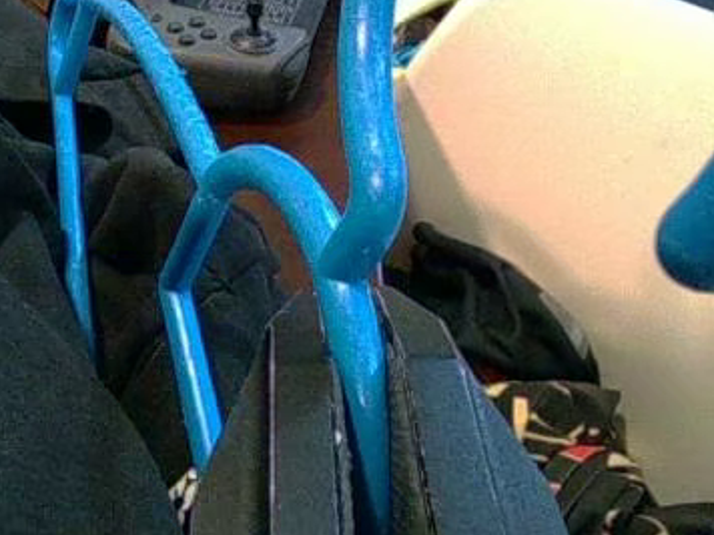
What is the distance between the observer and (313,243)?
0.305ft

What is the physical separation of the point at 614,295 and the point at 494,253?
101 mm

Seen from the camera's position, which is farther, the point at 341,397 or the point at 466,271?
the point at 466,271

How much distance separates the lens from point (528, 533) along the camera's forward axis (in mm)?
73

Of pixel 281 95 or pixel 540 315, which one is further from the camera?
pixel 540 315

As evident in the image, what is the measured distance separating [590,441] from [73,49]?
491mm

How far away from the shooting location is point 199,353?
0.141m

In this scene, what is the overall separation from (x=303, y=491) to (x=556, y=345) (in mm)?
576

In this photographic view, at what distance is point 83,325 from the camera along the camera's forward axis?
17.1 cm

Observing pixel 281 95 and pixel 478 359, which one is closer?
pixel 281 95

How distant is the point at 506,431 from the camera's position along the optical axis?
82mm

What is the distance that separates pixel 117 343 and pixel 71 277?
1.9cm

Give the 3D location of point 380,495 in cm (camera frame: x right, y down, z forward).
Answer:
(0.2, 2.1, 7.7)

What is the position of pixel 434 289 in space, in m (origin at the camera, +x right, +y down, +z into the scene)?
(0.062, 0.017, 0.684)

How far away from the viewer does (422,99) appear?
619mm

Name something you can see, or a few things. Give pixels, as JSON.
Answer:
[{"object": "blue bar", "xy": [364, 73]}]

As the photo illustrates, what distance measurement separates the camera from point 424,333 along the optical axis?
0.289ft

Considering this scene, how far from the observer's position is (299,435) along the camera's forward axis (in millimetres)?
76
